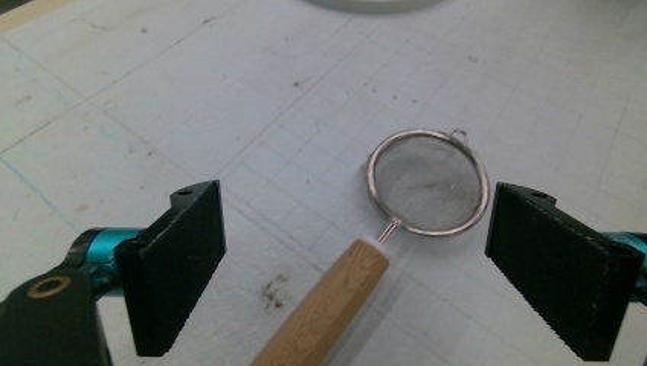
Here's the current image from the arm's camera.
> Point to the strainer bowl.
(428,183)
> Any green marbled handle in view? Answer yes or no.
no
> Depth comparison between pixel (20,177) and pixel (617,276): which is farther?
pixel (20,177)
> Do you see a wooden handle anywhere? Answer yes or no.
yes
